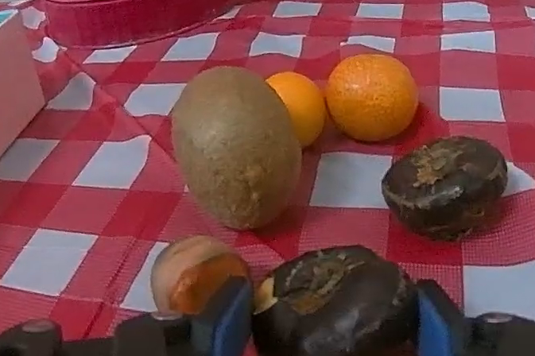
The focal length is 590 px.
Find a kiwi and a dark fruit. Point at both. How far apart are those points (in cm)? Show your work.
Kiwi: pixel (238, 152), depth ~ 18.9 cm
Dark fruit: pixel (446, 187), depth ~ 18.9 cm
Difference in the image plane ~ 6.8 cm
Depth difference = 18.9 - 18.9 = 0.0 cm
Straight-line distance = sqrt(difference in the image plane**2 + depth difference**2) = sqrt(6.8**2 + 0.0**2) = 6.8 cm
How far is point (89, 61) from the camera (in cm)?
35.2
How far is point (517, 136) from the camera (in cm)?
25.2
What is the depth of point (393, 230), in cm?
20.8
